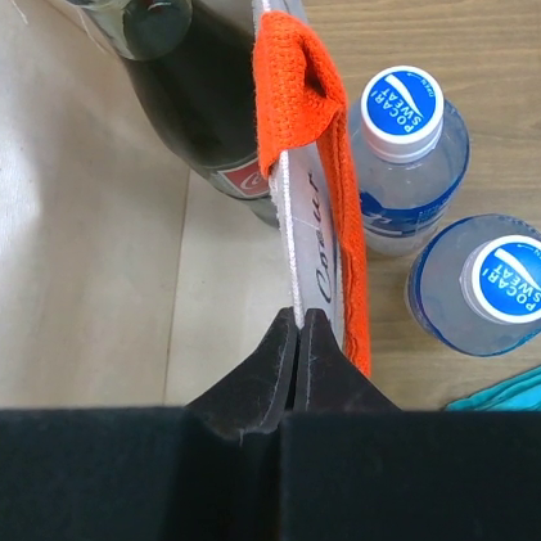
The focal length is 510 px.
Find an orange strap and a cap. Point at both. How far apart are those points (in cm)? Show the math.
Orange strap: at (301, 94), depth ≈ 13.5 cm
Cap: at (401, 103), depth ≈ 17.9 cm
Gap in the image plane ≈ 3.5 cm
Depth gap = 17.9 - 13.5 = 4.4 cm
Straight-line distance = √(gap in the image plane² + depth gap²) = √(3.5² + 4.4²) = 5.6 cm
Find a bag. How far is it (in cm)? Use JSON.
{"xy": [76, 265], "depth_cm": 27.8}
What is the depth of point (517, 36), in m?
0.386
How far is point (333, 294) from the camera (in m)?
0.155
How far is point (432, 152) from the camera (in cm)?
19.7
